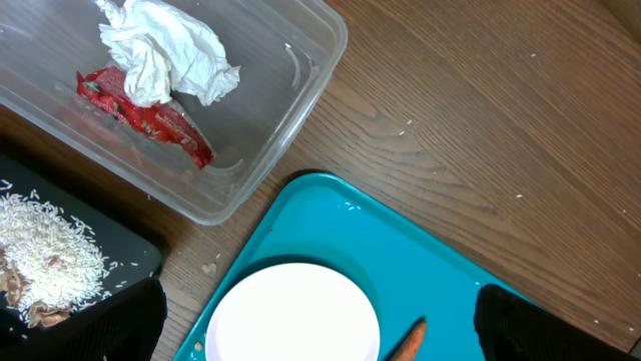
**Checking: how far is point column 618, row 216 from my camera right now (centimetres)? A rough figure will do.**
40 centimetres

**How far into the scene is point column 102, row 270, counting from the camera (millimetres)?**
333 millimetres

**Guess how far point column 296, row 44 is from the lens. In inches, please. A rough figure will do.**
13 inches

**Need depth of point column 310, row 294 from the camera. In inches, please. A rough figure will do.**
14 inches

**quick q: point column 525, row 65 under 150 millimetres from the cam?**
Nope

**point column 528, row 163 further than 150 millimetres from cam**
Yep

